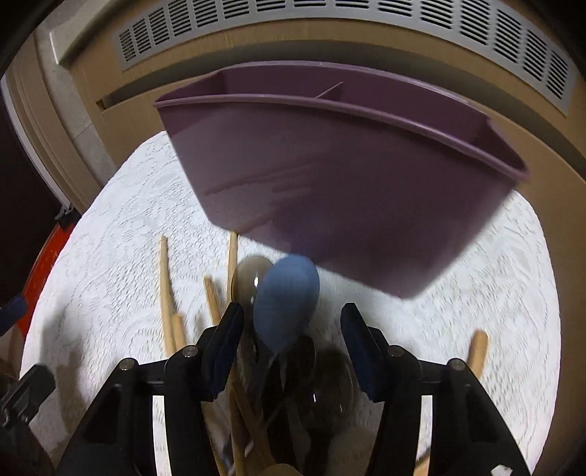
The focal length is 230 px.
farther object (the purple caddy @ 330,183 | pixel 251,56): Pixel 251,56.
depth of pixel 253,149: 9.2cm.
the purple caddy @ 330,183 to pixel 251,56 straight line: 21.3cm.
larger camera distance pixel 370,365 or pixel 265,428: Pixel 265,428.
